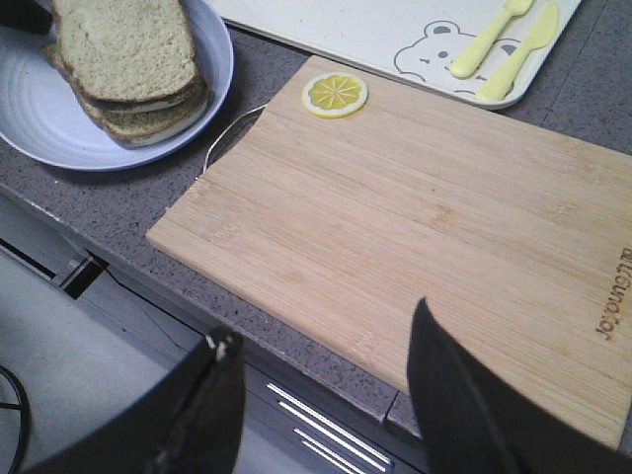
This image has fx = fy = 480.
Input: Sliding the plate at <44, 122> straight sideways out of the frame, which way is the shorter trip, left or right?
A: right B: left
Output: B
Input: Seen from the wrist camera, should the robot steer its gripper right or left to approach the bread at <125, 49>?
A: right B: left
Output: B
